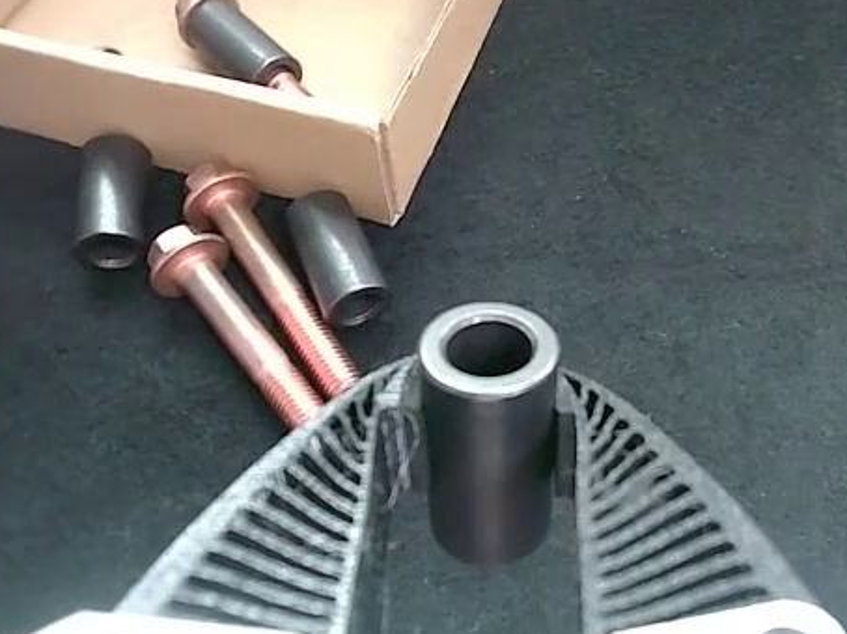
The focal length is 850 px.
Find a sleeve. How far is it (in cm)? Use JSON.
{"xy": [485, 463], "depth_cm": 11.6}
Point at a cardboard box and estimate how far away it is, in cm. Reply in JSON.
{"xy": [200, 109], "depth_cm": 21.9}
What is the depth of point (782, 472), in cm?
19.9
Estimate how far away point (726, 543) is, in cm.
9.1
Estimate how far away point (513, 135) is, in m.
0.258
